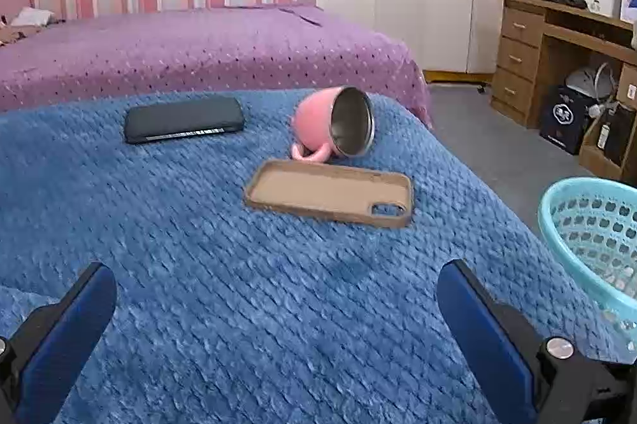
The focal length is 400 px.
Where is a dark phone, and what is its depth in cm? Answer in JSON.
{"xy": [184, 121], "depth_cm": 48.7}
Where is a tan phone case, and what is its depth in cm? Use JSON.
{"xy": [329, 192], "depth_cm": 36.2}
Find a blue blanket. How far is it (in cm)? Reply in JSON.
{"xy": [211, 356], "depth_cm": 20.1}
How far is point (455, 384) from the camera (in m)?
0.18
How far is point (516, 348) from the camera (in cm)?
6.4
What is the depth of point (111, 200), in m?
0.35
